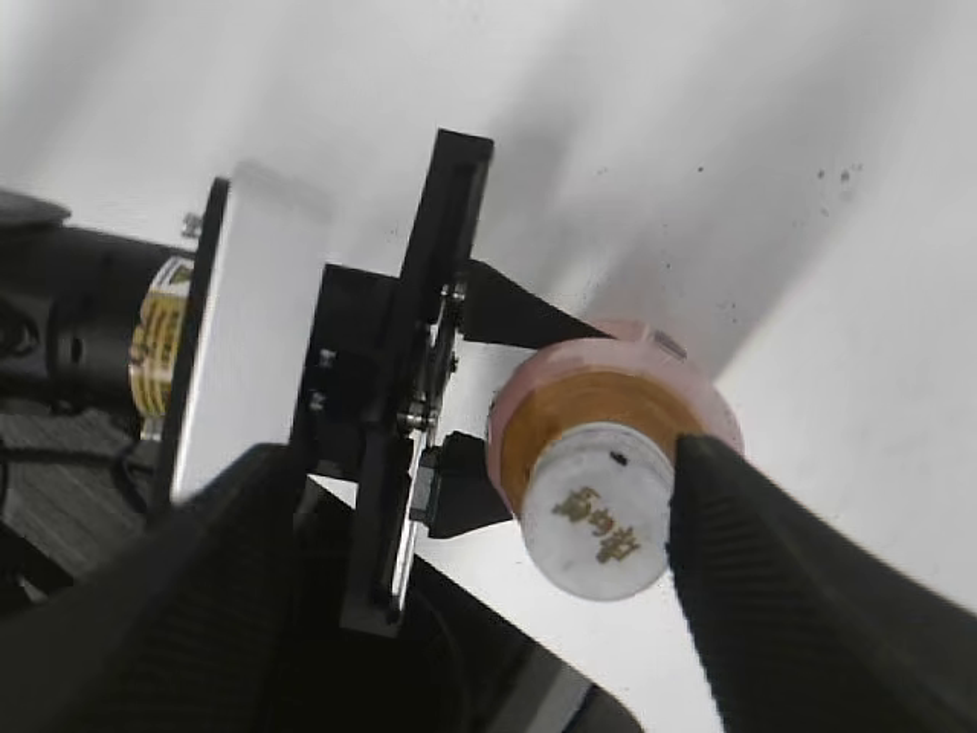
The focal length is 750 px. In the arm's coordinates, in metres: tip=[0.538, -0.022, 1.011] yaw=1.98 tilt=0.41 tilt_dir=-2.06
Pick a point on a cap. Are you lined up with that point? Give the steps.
Cap: pixel (599, 518)
Where the gripper would land: (538, 428)
Error right in the picture ≈ 0.017 m
Error up in the picture ≈ -0.008 m
Picture right, in the arm's axes = (cos(yaw), sin(yaw)) = (cos(1.98), sin(1.98)) = (-0.398, 0.917)
Picture up, in the arm's axes = (-sin(yaw), cos(yaw)) = (-0.917, -0.398)
Move = error right × picture right + error up × picture up = 0.017 × (-0.398, 0.917) + (-0.008) × (-0.917, -0.398) = (0.001, 0.019) m
Target = tip + move = (0.538, -0.022) + (0.001, 0.019) = (0.539, -0.003) m
Length of the move = √(0.001² + 0.019²) = 0.019 m
Lined up (within 0.02 m)? 0.019 < 0.02, so yes
